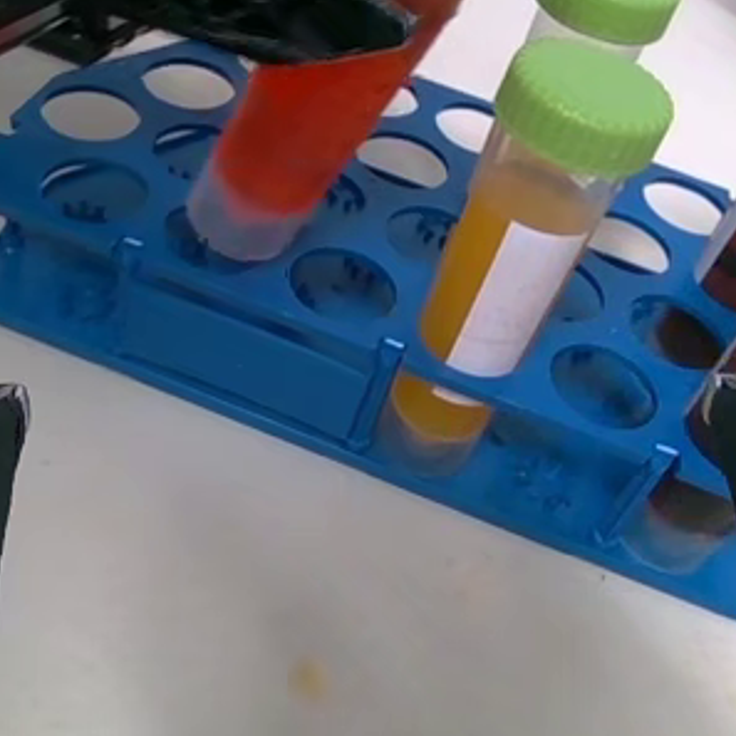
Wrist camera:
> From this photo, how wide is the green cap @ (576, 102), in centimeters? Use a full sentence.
Side to side, the width of the green cap @ (576, 102) is about 3.3cm.
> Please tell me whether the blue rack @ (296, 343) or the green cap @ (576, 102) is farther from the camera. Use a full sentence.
Seen from the camera, of the blue rack @ (296, 343) and the green cap @ (576, 102) the further one is the blue rack.
